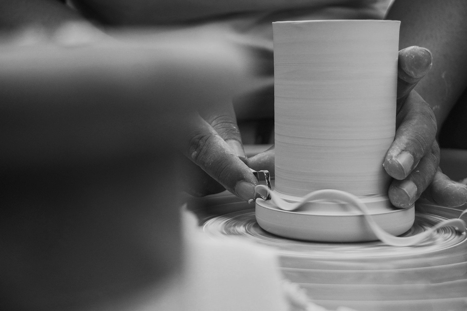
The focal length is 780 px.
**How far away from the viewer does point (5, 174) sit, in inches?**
Point (5, 174) sits about 13.0in away.

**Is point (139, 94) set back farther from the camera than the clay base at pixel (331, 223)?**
No.

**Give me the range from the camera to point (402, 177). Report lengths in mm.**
The camera is 473mm from point (402, 177).

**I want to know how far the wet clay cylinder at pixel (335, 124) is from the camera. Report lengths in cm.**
Estimated at 46.5cm.

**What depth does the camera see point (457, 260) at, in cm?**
44.6cm from the camera.

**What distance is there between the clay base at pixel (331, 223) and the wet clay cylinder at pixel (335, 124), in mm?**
Estimated: 59mm.

